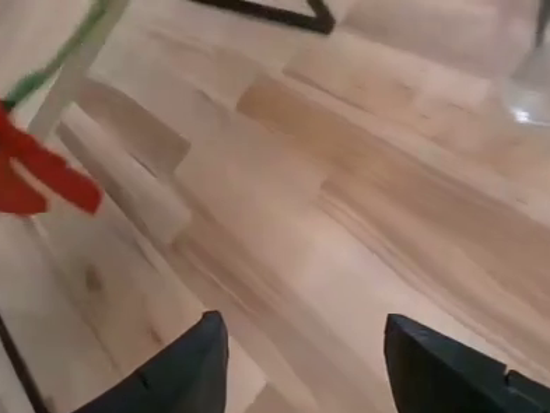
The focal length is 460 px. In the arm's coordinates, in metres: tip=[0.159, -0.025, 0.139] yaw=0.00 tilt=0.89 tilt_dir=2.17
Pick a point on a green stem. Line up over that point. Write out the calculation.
Green stem: pixel (32, 81)
Where the gripper would land: (465, 371)
Error right in the image ≈ -0.170 m
Error up in the image ≈ 0.151 m
Image right, in the arm's axes = (cos(yaw), sin(yaw)) = (cos(0.00), sin(0.00)) = (1.000, 0.000)
Image up, in the arm's axes = (-sin(yaw), cos(yaw)) = (0.000, 1.000)
Move = error right × image right + error up × image up = -0.170 × (1.000, 0.000) + 0.151 × (0.000, 1.000) = (-0.170, 0.151) m
Goal = tip + move = (0.159, -0.025) + (-0.170, 0.151) = (-0.011, 0.126) m
Distance to move = √((-0.170)² + 0.151²) = 0.227 m
Lined up to begin with (within 0.02 m)? 0.227 ≥ 0.02, so no
